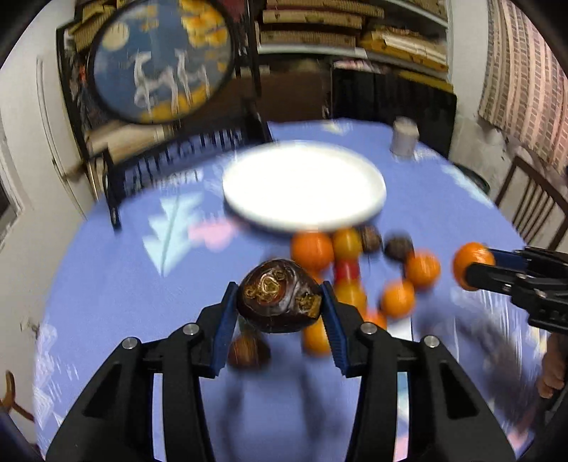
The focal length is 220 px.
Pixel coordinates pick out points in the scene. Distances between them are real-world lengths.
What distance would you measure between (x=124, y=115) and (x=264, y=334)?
417 mm

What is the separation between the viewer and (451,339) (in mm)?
161

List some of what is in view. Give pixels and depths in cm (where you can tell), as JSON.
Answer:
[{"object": "blue-clothed worktop", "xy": [106, 284], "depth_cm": 22.7}, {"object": "white plate", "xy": [305, 218]}, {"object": "dark fruit", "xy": [278, 296], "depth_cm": 10.5}]

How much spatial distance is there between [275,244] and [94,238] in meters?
0.336

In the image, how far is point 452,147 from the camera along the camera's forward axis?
1126mm

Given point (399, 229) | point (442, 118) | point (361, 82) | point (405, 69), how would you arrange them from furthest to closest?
point (361, 82) → point (442, 118) → point (405, 69) → point (399, 229)

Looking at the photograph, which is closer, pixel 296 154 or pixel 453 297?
pixel 453 297

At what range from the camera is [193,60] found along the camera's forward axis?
0.298m

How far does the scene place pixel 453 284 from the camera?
21.1 cm

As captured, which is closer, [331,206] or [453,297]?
[453,297]

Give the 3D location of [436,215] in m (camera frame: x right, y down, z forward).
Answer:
(0.265, -0.029, 0.306)

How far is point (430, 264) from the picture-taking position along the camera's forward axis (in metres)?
0.201

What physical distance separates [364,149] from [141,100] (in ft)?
1.648

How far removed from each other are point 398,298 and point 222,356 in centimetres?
17.3

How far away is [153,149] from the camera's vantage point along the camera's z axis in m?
0.353

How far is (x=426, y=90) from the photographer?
0.920 meters

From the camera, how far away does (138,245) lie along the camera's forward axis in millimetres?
278

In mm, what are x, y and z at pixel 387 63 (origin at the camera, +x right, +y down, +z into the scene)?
(669, -1062, 951)
